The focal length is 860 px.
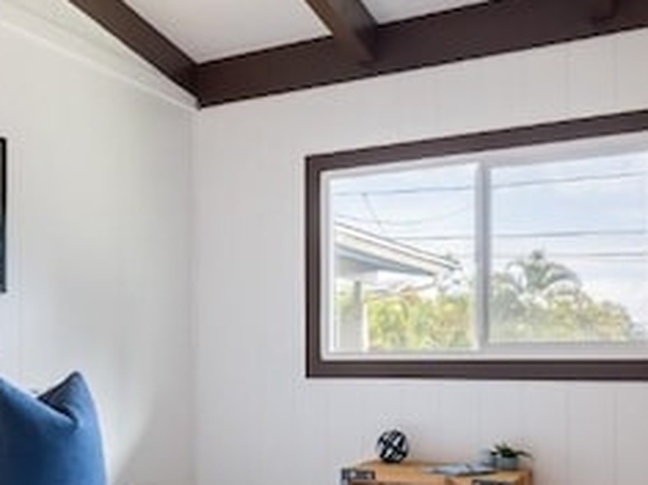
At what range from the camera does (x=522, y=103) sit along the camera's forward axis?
4.02 m

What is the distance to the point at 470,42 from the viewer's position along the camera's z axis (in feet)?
13.5

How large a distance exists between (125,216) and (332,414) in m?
1.42

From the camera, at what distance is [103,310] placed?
13.2 ft

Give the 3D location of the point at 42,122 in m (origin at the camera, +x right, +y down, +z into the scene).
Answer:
(-1.23, -0.51, 3.78)

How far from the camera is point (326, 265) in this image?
4.40 metres

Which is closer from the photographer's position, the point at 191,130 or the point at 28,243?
the point at 28,243

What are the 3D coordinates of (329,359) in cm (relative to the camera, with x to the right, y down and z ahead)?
(2, 60, 431)

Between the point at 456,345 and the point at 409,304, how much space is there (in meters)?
0.32

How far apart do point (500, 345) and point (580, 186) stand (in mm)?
780

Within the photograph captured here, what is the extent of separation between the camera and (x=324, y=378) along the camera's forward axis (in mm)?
4302

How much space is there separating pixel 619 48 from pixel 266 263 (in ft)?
6.27

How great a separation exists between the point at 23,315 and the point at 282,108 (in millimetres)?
1770

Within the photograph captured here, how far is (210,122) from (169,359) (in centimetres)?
132

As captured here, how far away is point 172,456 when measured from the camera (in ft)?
14.4

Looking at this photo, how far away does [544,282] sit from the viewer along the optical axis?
13.0 ft

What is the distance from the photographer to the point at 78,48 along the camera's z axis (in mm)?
3997

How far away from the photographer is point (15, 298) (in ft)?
11.6

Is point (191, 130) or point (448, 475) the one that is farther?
point (191, 130)

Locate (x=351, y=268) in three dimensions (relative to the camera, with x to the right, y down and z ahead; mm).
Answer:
(132, 147, 4441)

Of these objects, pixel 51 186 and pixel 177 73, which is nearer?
pixel 51 186
